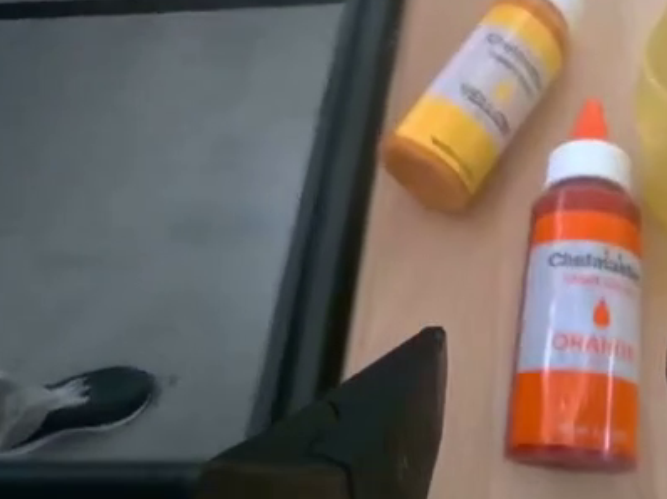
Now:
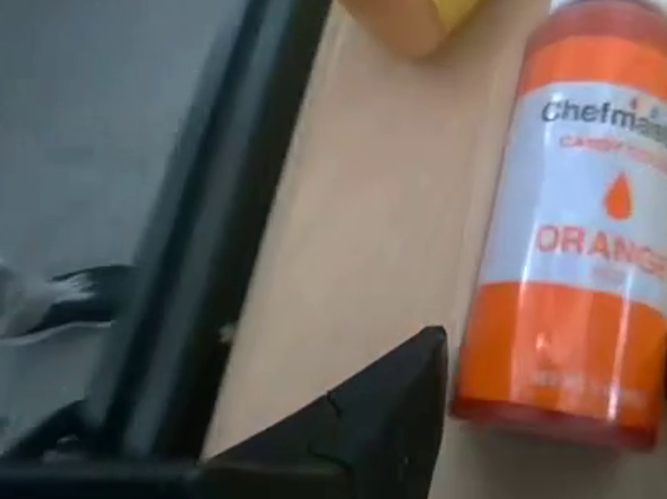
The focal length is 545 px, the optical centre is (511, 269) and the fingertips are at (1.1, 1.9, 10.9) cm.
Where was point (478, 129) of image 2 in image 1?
[496, 257]
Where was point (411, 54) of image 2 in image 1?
[447, 211]
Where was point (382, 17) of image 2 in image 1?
[426, 189]
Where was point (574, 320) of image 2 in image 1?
[580, 392]
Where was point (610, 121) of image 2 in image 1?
[593, 265]
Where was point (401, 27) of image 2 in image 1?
[441, 196]
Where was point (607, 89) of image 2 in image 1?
[588, 244]
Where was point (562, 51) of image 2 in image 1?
[557, 219]
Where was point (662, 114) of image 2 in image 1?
[624, 257]
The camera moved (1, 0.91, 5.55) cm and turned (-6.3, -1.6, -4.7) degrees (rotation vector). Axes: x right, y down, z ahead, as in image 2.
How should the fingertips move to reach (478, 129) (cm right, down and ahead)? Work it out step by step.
In image 1: (496, 257)
Lens distortion: small
With the camera's turn undone = (496, 257) rotated by (6.3, 1.6, 4.7) degrees = (515, 196)
Parallax in y = 196 - 129 = 67 px
Pixels from centre = 196 - 269 = -73 px
Depth = (focal length × move down - pixels from centre × move ahead) / parallax = (545 × 0.91 - (-73) × 5.55) / 67 = (495.95 - (-405.15)) / 67 = 901.1 / 67 = 13.4 cm
Right of the camera = (x - centre x) × depth / focal length = (478 - 511) × 13.4 / 545 = -0.8 cm
Down from the camera = (y - centre y) × depth / focal length = (129 - 269) × 13.4 / 545 = -3.4 cm
From the fingertips = (right, down, depth) - fingertips = (-0.8, -3.4, 13.4) - (1.1, 1.9, 10.9) = (-1.9, -5.3, 2.5) cm
Between the fingers? no
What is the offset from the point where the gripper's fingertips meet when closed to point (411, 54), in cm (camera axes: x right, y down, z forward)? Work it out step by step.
In image 1: (447, 211)
Lens distortion: small
With the camera's turn undone = (447, 211) rotated by (6.3, 1.6, 4.7) degrees = (469, 145)
Parallax in y = 145 - 54 = 91 px
Pixels from centre = 145 - 269 = -124 px
Depth = (focal length × move down - pixels from centre × move ahead) / parallax = (545 × 0.91 - (-124) × 5.55) / 91 = (495.95 - (-688.2)) / 91 = 1184.15 / 91 = 13.0 cm
Right of the camera = (x - centre x) × depth / focal length = (411 - 511) × 13.0 / 545 = -2.4 cm
Down from the camera = (y - centre y) × depth / focal length = (54 - 269) × 13.0 / 545 = -5.1 cm
From the fingertips = (right, down, depth) - fingertips = (-2.4, -5.1, 13.0) - (1.1, 1.9, 10.9) = (-3.5, -7.0, 2.1) cm
Between the fingers? no
